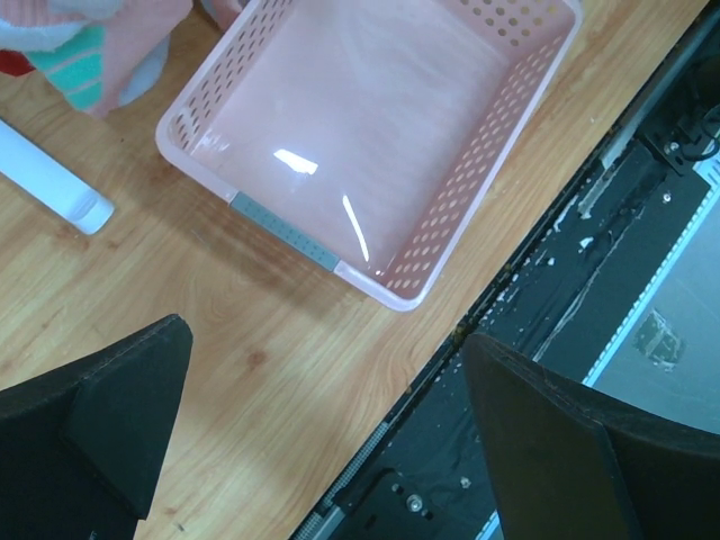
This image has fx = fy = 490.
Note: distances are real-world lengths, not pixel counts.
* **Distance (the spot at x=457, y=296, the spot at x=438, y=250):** 0.10 m
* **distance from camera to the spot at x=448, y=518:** 0.42 m
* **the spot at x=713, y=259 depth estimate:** 0.53 m
